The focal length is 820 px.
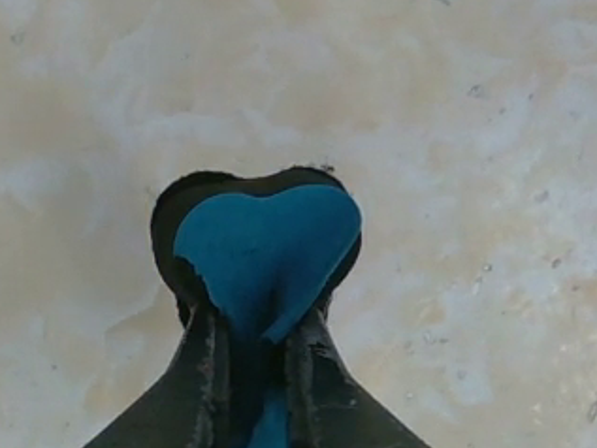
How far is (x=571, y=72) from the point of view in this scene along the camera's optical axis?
0.849ft

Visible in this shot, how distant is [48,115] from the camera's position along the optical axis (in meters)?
0.245

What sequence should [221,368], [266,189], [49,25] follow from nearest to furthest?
[221,368] → [266,189] → [49,25]

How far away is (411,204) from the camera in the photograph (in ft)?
0.838

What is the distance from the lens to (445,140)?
0.256 metres

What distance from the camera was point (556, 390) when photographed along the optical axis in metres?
0.262

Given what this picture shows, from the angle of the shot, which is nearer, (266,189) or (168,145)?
(266,189)

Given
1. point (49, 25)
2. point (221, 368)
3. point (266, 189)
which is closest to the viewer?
point (221, 368)

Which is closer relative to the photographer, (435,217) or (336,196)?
(336,196)

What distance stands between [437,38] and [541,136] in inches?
1.76

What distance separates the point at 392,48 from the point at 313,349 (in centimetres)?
15.5

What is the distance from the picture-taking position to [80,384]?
24.8 cm

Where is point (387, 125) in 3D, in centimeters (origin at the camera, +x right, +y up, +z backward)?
(2.7, 3.1, -25.4)

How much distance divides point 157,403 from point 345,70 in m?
0.174

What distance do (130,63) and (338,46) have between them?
0.209 feet

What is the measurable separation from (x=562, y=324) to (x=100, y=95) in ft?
0.529

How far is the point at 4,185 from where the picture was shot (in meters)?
0.244

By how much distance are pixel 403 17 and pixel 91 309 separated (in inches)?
5.20

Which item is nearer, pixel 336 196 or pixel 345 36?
pixel 336 196

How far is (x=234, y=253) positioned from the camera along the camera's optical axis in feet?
0.425

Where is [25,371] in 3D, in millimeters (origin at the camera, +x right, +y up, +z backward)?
(-84, -45, -246)

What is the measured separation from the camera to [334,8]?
252 millimetres

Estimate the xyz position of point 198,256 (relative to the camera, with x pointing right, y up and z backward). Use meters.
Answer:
(-0.016, -0.005, -0.129)
